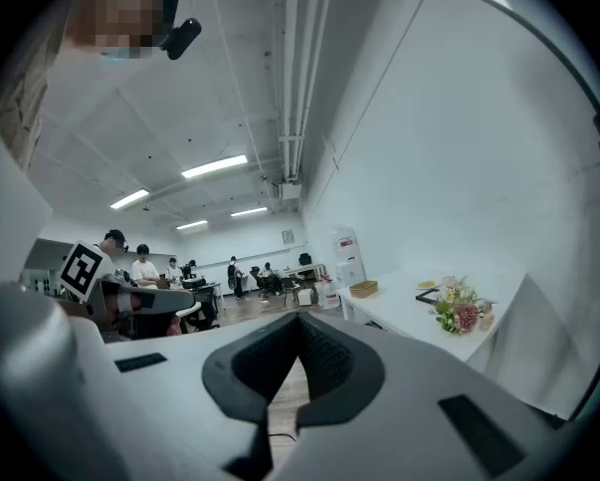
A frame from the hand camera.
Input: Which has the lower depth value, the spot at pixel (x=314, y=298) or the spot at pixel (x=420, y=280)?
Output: spot at pixel (x=420, y=280)
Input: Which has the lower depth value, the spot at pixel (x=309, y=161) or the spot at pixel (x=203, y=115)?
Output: spot at pixel (x=203, y=115)
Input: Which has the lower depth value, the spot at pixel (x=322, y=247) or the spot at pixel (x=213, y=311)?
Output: spot at pixel (x=213, y=311)
